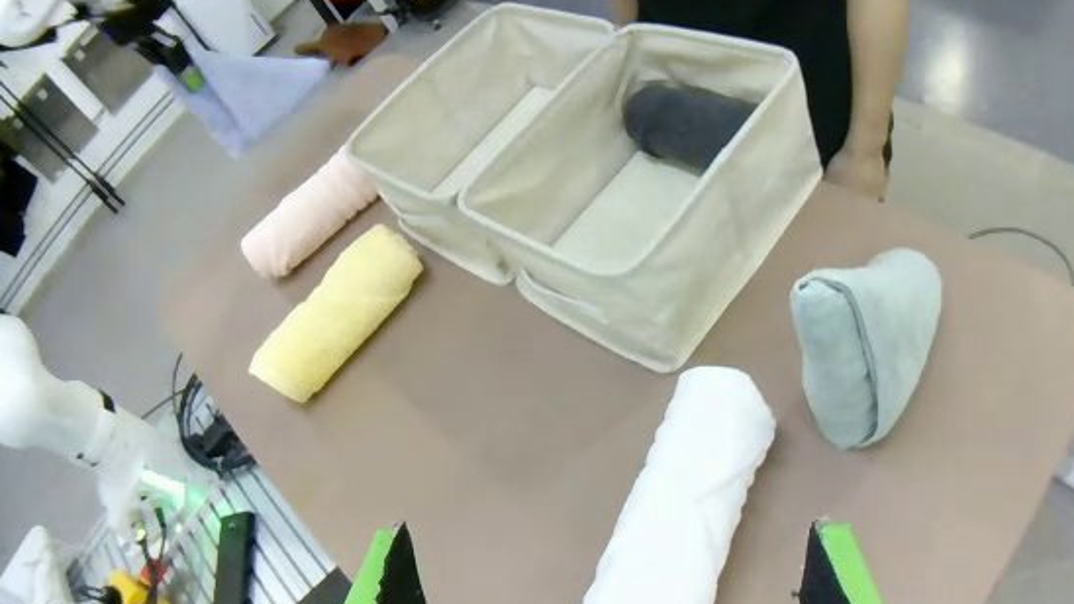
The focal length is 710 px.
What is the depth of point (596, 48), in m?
0.758
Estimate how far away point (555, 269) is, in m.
0.585
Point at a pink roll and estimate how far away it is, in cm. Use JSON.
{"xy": [324, 204], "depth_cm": 87.2}
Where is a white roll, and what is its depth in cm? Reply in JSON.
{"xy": [655, 589], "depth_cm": 46.5}
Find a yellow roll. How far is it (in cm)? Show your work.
Position in the image: (375, 273)
Endpoints: (313, 293), (365, 341)
Size in pixels = sqrt((365 - 313)**2 + (341 - 293)**2) = 71 px
Actual size ~ 7.9 cm
Depth = focal length * actual size / size in pixels = 710 * 7.9 / 71 = 79.0 cm
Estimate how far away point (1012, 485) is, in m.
0.478
